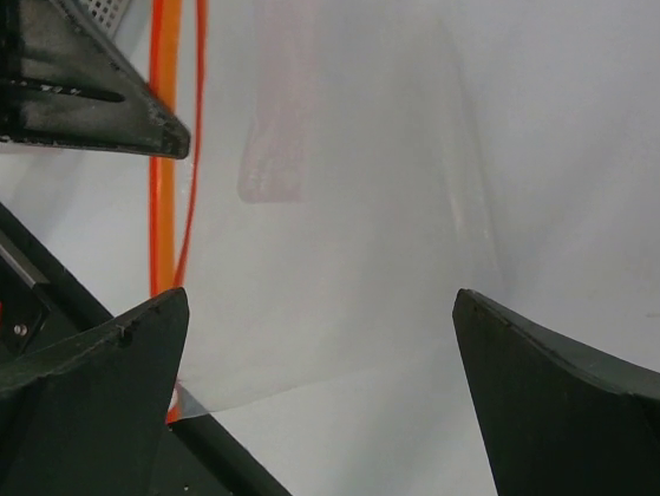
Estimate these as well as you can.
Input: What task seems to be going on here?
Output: Handling a clear plastic bag
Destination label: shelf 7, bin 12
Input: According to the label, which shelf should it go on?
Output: Shelf 7
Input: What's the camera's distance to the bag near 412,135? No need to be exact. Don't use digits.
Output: forty centimetres
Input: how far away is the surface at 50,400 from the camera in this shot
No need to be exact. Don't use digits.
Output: eight centimetres
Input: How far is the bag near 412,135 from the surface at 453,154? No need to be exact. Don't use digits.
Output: four centimetres
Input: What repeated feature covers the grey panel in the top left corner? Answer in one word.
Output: Holes
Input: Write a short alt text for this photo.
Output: Black robot grippers around a see-through plastic bag with an orange and red edge on a white surface.
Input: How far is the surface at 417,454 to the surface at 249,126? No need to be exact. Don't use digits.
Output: thirty-four centimetres
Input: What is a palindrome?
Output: A palindrome is a word or phrase that reads the same forwards and backwards, such as "level".
